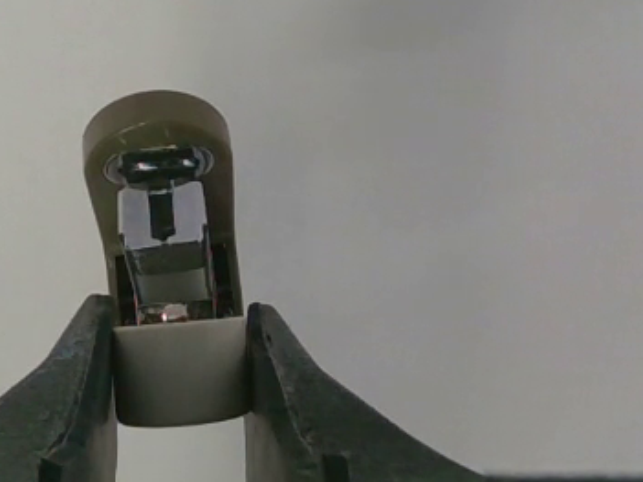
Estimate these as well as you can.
In camera coordinates, the spot at (x=244, y=378) has a depth of 129 mm.
Checking the spot at (x=108, y=230) against the spot at (x=334, y=96), the farther from the camera turns out to be the spot at (x=334, y=96).
Looking through the camera, the spot at (x=332, y=43) is about 310 mm away.
Measured from the camera, the spot at (x=442, y=350) is 395 mm away.
Measured from the camera, the spot at (x=537, y=191) is 403 mm away.
